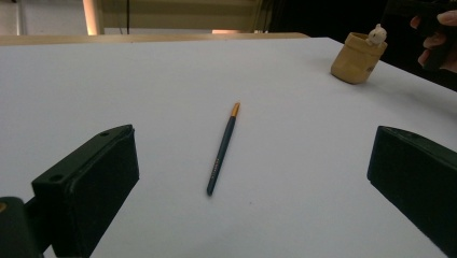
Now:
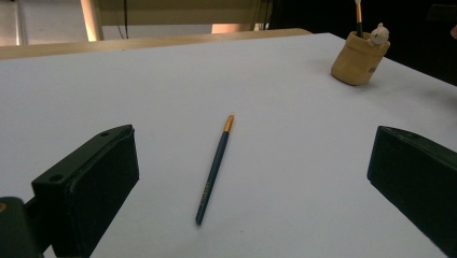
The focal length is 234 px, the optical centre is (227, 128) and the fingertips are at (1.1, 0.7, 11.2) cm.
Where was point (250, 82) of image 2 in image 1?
[253, 76]
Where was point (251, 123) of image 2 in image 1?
[256, 111]
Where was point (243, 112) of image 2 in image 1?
[247, 102]
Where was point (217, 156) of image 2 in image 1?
[224, 139]
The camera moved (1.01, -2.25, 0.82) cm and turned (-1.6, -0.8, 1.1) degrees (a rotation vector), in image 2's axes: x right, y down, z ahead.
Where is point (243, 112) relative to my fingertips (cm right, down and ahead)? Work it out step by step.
Match in image 1: (247, 102)
Lens distortion: small
Without the rotation = (247, 102) rotated by (1.6, 0.8, -1.1) degrees = (250, 95)
Parallax in y = 95 - 112 = -17 px
Pixels from centre = 95 - 128 = -33 px
Depth = (focal length * move down - pixels from centre * move ahead) / parallax = (234 * (-2.25) - (-33) * 0.82) / (-17) = (-526.5 - (-27.06)) / (-17) = -499.44 / (-17) = 29.4 cm
Right of the camera = (x - centre x) * depth / focal length = (243 - 227) * 29.4 / 234 = 2.0 cm
Down from the camera = (y - centre y) * depth / focal length = (112 - 128) * 29.4 / 234 = -2.0 cm
Offset = (right, down, depth) - fingertips = (2.0, -2.0, 29.4) - (1.1, 0.7, 11.2) = (0.9, -2.7, 18.2) cm
Would the fingertips close on that exact spot? no
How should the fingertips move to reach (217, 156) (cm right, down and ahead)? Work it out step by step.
Match in image 1: (224, 139)
Lens distortion: small
Without the rotation = (224, 139) rotated by (1.6, 0.8, -1.1) degrees = (227, 132)
Parallax in y = 132 - 156 = -24 px
Pixels from centre = 132 - 128 = 4 px
Depth = (focal length * move down - pixels from centre * move ahead) / parallax = (234 * (-2.25) - 4 * 0.82) / (-24) = (-526.5 - 3.28) / (-24) = -529.78 / (-24) = 22.1 cm
Right of the camera = (x - centre x) * depth / focal length = (217 - 227) * 22.1 / 234 = -0.9 cm
Down from the camera = (y - centre y) * depth / focal length = (156 - 128) * 22.1 / 234 = 2.6 cm
Offset = (right, down, depth) - fingertips = (-0.9, 2.6, 22.1) - (1.1, 0.7, 11.2) = (-2.0, 1.9, 10.9) cm
Would the fingertips close on that exact spot? no
